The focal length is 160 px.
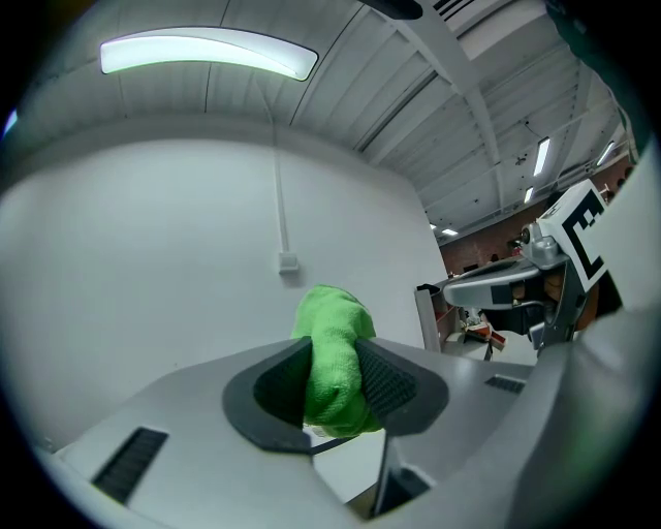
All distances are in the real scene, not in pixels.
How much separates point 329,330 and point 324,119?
1.574 metres

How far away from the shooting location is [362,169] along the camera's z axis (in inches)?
51.70

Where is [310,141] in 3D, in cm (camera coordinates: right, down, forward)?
(-16.6, -99.5, 107.5)

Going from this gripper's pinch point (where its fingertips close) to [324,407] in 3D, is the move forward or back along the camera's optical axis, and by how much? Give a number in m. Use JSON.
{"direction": "back", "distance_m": 0.029}

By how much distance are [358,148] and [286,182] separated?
41.89 inches

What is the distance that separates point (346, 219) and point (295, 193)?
35.5 centimetres

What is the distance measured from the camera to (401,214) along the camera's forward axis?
1.420 meters

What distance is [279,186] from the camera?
0.797 meters

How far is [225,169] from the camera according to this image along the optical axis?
2.152 feet

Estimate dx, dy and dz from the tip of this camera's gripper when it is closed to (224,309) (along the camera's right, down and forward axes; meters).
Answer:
(-0.413, 0.125, 0.405)

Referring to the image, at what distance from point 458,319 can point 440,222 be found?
11.799ft

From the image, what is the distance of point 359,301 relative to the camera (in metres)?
0.850

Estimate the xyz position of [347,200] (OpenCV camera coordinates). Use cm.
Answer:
(11.8, -43.6, 105.0)

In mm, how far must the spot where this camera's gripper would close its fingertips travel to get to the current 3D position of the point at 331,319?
13

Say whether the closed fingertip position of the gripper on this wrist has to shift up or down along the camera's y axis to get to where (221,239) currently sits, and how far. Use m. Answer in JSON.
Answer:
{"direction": "up", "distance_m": 0.153}

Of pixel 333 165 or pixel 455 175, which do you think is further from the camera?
pixel 455 175

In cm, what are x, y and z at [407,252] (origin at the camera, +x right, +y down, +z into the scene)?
(66.5, -8.8, 126.8)

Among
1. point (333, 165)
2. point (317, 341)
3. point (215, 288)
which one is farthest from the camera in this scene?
point (333, 165)

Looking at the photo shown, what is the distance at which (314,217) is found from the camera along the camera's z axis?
0.857m

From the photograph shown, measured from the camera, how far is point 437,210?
123.73 inches

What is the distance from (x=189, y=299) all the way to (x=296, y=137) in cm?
126.9

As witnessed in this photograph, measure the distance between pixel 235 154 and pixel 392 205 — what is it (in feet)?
4.389

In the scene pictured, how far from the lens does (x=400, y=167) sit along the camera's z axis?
1.743 m

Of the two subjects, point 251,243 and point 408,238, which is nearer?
point 251,243

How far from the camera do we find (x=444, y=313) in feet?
3.718

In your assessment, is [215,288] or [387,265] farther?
[387,265]

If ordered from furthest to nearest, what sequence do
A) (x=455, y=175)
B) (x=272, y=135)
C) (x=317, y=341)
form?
(x=455, y=175), (x=272, y=135), (x=317, y=341)
